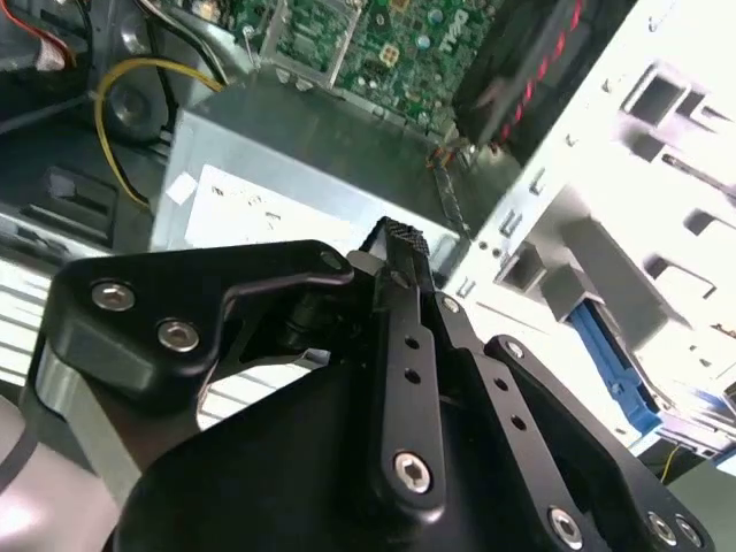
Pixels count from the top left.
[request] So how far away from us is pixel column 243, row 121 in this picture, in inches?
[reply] 8.3in
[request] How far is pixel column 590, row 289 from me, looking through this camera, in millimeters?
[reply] 369mm
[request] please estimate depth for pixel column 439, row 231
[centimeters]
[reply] 21.7cm
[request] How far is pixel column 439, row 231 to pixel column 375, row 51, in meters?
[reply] 0.159m
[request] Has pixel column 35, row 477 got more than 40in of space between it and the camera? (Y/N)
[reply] N
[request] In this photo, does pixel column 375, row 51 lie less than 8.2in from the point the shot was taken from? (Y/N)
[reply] N
